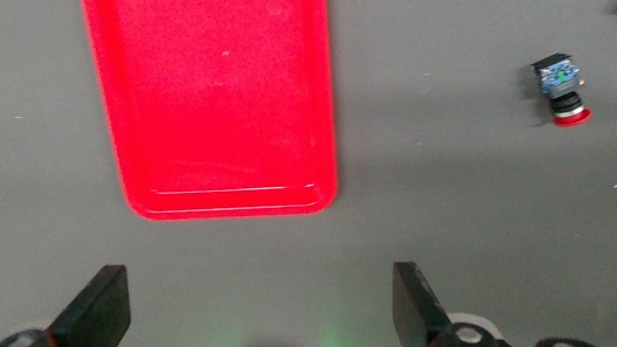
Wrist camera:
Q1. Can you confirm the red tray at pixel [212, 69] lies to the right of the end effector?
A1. No.

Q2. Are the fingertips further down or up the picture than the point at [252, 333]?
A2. The fingertips are further up in the picture.

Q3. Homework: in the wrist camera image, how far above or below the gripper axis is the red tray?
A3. That's 3.6 inches up, gripper frame.

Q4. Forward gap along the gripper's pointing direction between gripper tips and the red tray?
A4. 15.1 inches more.

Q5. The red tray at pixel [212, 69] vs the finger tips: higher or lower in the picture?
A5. In the picture, the red tray at pixel [212, 69] appears higher than the finger tips.

